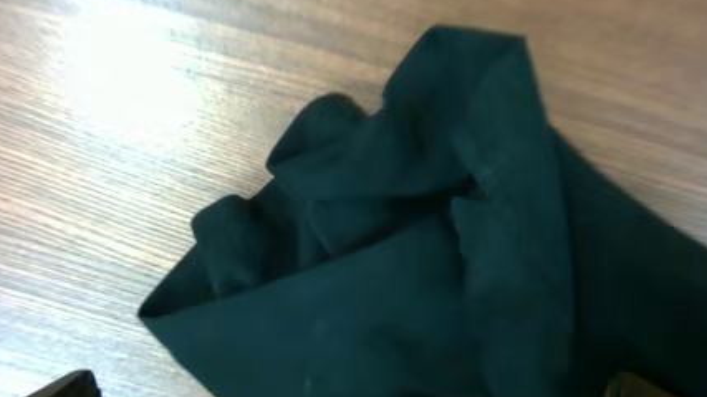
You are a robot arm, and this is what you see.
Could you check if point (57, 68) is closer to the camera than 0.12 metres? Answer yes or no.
no

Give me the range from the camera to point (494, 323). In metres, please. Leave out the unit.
0.269

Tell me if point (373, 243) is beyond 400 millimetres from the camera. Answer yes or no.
no

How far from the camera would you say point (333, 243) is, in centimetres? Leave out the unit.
26.4

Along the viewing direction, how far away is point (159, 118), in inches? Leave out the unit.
10.4

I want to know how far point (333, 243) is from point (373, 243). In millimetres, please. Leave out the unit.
19

